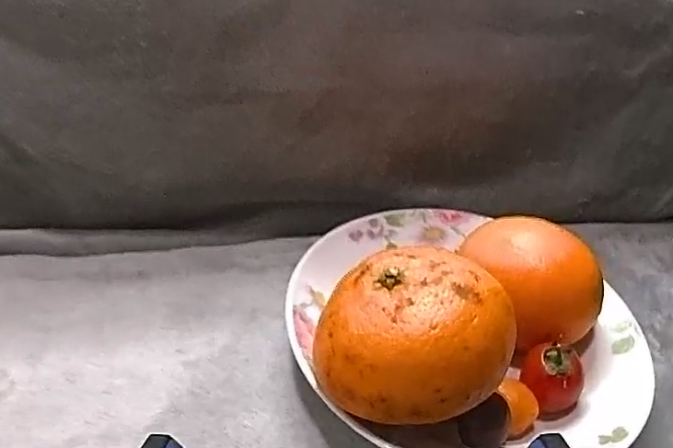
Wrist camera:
How wide is the orange @ (414, 335) where the fingers would close on it? [centimetres] Just the number.
6.9

Guess how far the tall grey blanket roll @ (205, 49) is from the lens. [centimetres] Just the number.
24.7

What's the distance from my viewpoint to the orange @ (414, 335)? [centimetres] Just the number.
17.8

